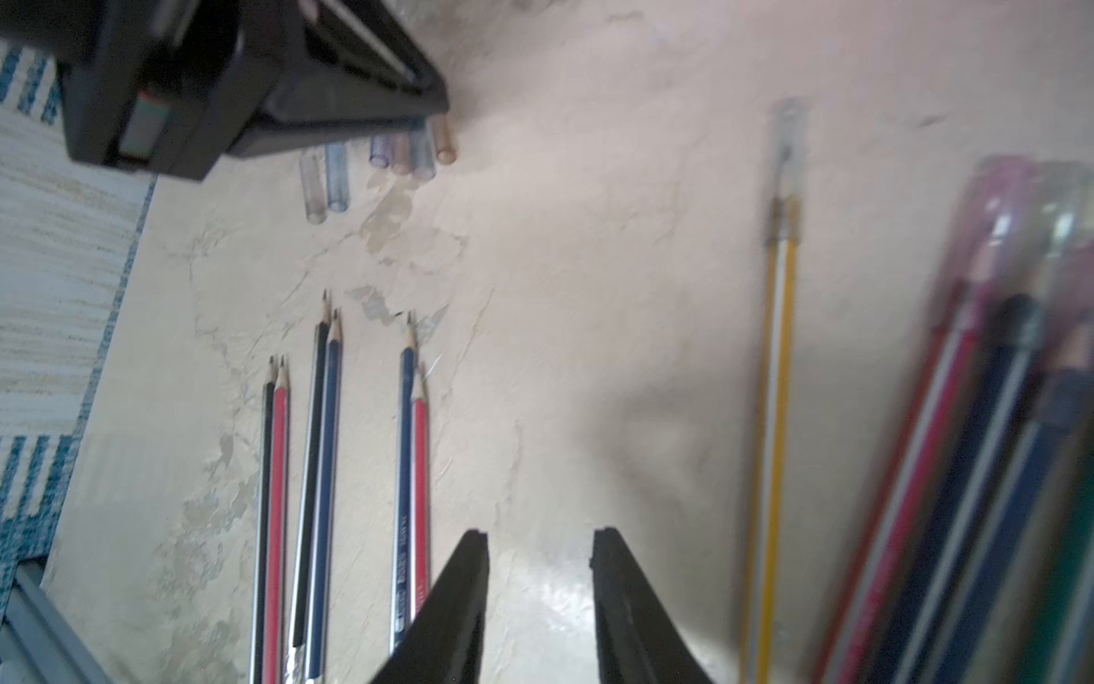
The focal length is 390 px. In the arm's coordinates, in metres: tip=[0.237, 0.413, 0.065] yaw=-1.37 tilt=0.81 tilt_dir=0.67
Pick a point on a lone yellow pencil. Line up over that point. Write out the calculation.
Lone yellow pencil: at (772, 415)
Where the gripper would land: (600, 523)
Error right in the image ≈ 0.057 m
Error up in the image ≈ 0.034 m
Image right, in the arm's axes = (cos(yaw), sin(yaw)) = (cos(-1.37), sin(-1.37)) = (0.199, -0.980)
Image up, in the arm's axes = (-sin(yaw), cos(yaw)) = (0.980, 0.199)
Move = error right × image right + error up × image up = 0.057 × (0.199, -0.980) + 0.034 × (0.980, 0.199) = (0.045, -0.049) m
New position = tip + move = (0.237, 0.413) + (0.045, -0.049) = (0.282, 0.364) m
Length of the move = √(0.045² + (-0.049)²) = 0.067 m
Lined up already (within 0.02 m)? 0.067 ≥ 0.02, so no
